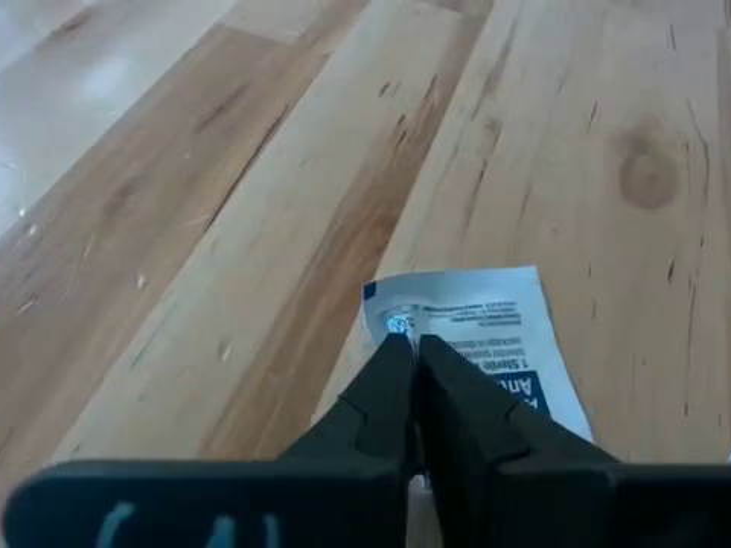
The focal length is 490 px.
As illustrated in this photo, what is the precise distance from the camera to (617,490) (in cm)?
3.5

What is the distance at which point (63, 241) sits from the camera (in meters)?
0.087

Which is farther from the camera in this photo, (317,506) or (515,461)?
(515,461)

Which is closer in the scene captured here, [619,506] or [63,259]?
[619,506]

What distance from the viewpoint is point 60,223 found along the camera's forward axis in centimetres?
8.9

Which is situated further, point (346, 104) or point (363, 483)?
point (346, 104)

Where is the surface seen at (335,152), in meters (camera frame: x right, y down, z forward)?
(-0.006, -0.024, 0.100)

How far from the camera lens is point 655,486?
0.034m

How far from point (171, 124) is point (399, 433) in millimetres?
77

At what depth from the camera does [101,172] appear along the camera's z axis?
3.73 inches

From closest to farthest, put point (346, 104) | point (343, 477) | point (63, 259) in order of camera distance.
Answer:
1. point (343, 477)
2. point (63, 259)
3. point (346, 104)

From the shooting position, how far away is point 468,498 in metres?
0.070

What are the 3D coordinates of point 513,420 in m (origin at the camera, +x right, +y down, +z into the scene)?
(0.021, 0.020, 0.068)

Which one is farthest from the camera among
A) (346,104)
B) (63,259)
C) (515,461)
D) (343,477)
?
(346,104)

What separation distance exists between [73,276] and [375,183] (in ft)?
0.183

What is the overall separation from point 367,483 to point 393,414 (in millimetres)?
36

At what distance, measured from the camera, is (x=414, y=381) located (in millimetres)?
85

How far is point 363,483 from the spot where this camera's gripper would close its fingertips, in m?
0.076

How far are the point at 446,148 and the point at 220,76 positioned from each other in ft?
0.170

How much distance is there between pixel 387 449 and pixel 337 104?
7.5 cm

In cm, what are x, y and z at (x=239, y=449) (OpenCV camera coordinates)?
(-1.8, 2.6, 7.2)

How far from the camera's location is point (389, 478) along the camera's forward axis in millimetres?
34

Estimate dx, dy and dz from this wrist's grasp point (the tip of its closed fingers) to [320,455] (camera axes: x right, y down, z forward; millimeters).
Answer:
(-18, 1, -51)

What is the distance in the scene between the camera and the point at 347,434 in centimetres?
6.3

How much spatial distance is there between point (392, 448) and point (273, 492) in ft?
0.093

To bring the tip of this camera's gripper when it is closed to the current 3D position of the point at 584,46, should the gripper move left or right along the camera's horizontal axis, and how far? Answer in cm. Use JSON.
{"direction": "right", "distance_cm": 4.0}
